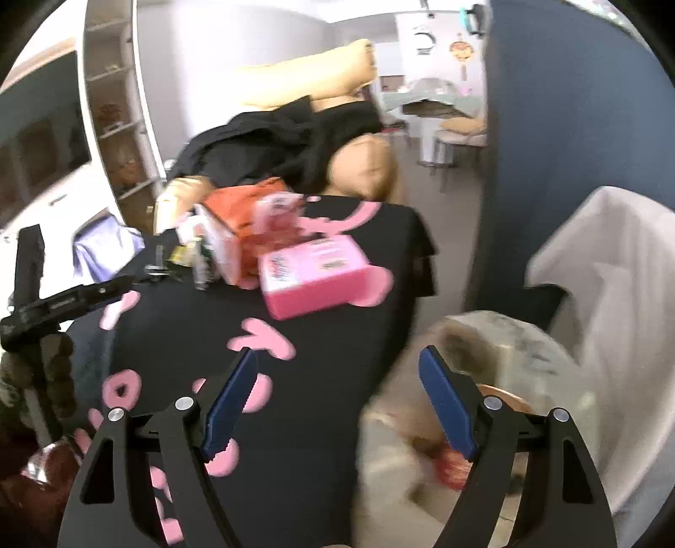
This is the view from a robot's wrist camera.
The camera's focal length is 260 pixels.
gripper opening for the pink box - 3.2 in
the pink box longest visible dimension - 4.4 in
